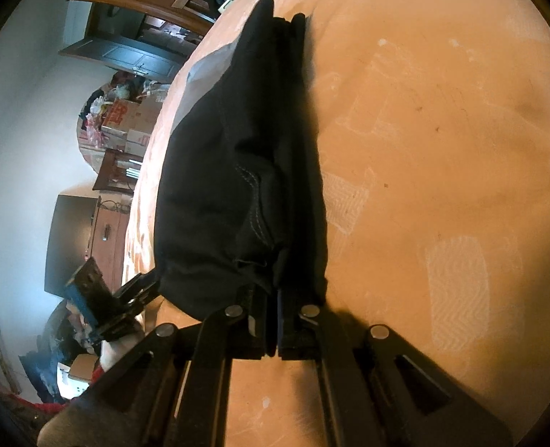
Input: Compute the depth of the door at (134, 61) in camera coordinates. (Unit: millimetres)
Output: ~1564 millimetres
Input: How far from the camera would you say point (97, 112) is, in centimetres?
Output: ~133.8 centimetres
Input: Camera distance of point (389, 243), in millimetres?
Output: ~71 millimetres
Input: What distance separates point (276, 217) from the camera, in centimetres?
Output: ~10.0 centimetres
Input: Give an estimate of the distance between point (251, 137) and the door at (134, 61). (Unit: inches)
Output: ~109.2 inches
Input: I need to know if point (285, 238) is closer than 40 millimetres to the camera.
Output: no
